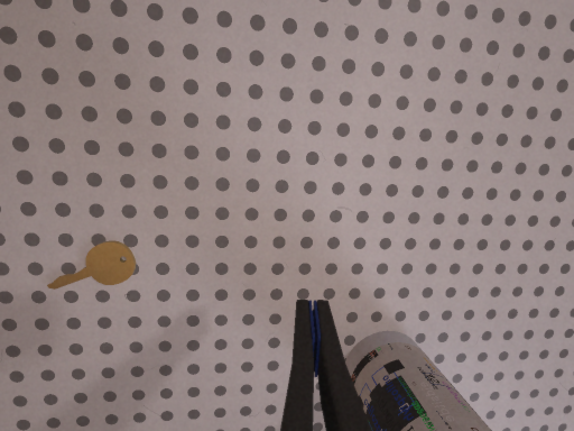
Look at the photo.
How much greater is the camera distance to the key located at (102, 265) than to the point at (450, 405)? Approximately 0.028m.
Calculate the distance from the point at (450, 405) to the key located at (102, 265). Approximately 0.218m.
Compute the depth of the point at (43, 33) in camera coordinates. Approximately 0.176m.
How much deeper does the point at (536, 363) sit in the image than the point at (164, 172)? Approximately 0.073m.
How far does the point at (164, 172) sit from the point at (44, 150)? Approximately 0.067m.
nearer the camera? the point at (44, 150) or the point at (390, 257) The point at (44, 150).
